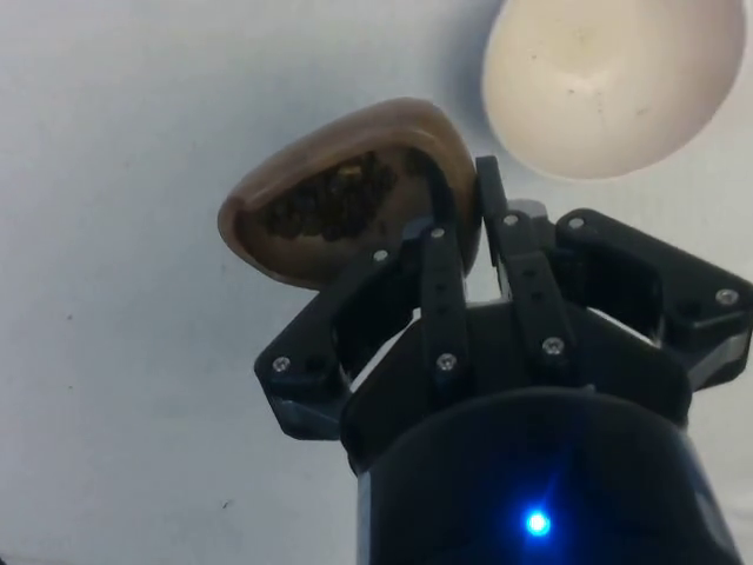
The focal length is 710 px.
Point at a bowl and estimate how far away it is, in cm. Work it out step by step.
Pixel: (601, 81)
Opposite edges: (482, 90), (730, 90)
Apparent span = 730 - 482 = 248 px
True span ≈ 12.4 cm
Distance from the camera = focal length × true span / apparent span = 710 × 12.4 / 248 = 35.5 cm
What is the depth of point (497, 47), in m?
0.35
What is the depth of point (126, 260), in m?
0.47
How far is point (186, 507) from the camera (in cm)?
62.5
